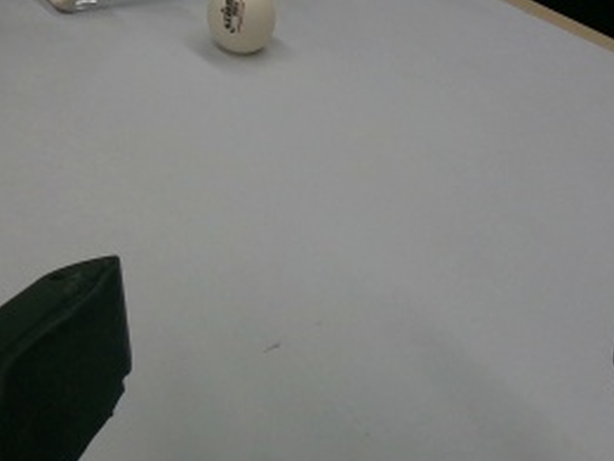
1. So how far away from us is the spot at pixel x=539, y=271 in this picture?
8.5 in.
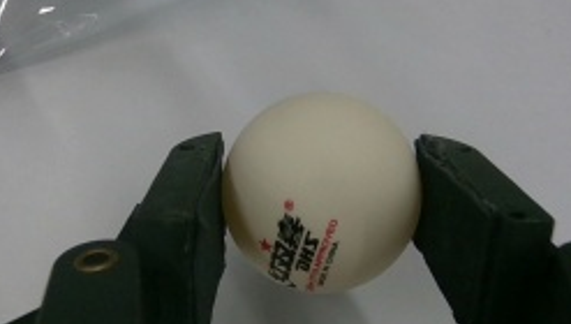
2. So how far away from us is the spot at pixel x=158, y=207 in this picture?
2.8 in.
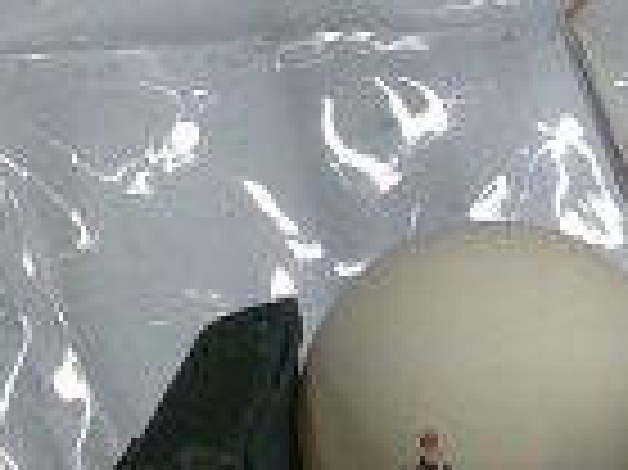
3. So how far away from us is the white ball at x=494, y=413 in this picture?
2.8 in.
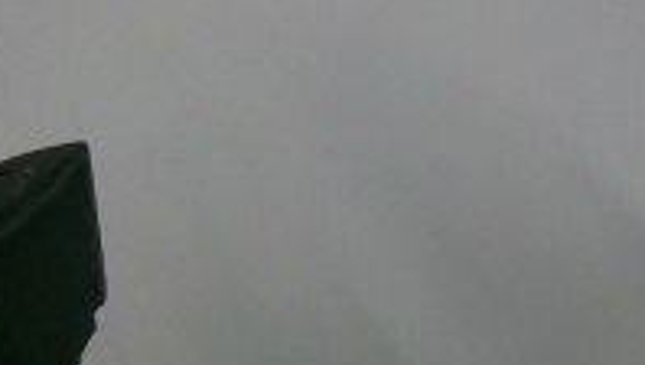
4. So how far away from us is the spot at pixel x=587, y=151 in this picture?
7.1 in.
